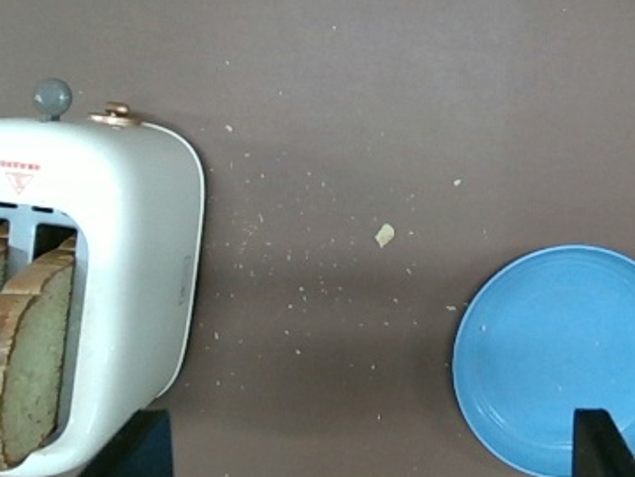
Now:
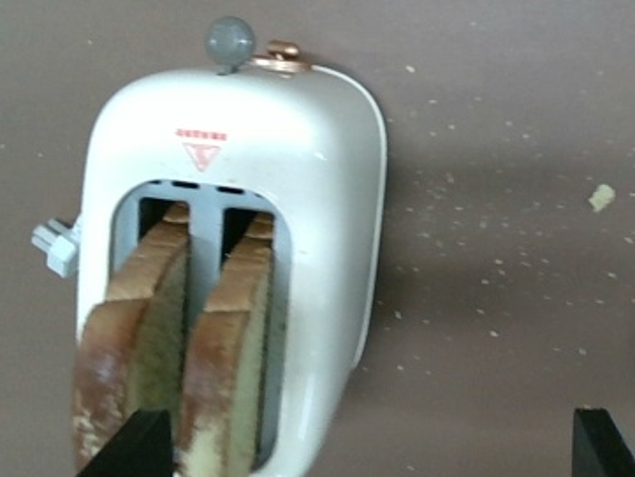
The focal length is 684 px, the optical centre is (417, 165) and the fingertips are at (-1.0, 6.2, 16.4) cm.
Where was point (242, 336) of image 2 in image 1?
[27, 311]
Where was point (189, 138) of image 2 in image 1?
[10, 168]
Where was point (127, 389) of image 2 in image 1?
out of view
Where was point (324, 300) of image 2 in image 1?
[115, 297]
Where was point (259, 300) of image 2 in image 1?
[55, 293]
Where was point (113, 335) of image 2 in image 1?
out of view
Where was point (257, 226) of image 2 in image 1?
[69, 242]
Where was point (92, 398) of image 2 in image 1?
out of view
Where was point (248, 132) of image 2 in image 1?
[57, 164]
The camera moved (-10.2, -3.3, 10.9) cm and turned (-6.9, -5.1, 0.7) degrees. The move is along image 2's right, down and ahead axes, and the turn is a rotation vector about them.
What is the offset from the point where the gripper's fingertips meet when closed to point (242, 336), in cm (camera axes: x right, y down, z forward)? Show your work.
Same point in image 1: (27, 311)
Lens distortion: small
With the camera's turn undone = (27, 311) rotated by (6.9, 5.1, -0.7) degrees = (111, 226)
Parallax in x = 111 - 242 = -131 px
Pixels from centre = 111 - 417 = -306 px
Depth = (focal length * move right - pixels from centre * move ahead) / parallax = (684 * (-10.2) - (-306) * 10.9) / (-131) = (-6976.8 - (-3335.4)) / (-131) = -3641.4 / (-131) = 27.8 cm
Right of the camera = (x - centre x) * depth / focal length = (242 - 417) * 27.8 / 684 = -7.1 cm
Down from the camera = (y - centre y) * depth / focal length = (336 - 165) * 27.8 / 684 = 7.0 cm
From the fingertips = (right, down, depth) - fingertips = (-7.1, 7.0, 27.8) - (-1.0, 6.2, 16.4) = (-6.1, 0.8, 11.4) cm
Would the fingertips close on that exact spot? no
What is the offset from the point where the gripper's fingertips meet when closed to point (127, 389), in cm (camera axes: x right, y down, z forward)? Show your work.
Same point in image 1: out of view, so can't triangulate
Depth ≈ 26.6 cm
Right of the camera ≈ -11.4 cm
Down from the camera ≈ 8.8 cm
From the fingertips = (right, down, depth) - fingertips = (-11.4, 8.8, 26.6) - (-1.0, 6.2, 16.4) = (-10.4, 2.6, 10.2) cm
Would the fingertips close on that exact spot? no
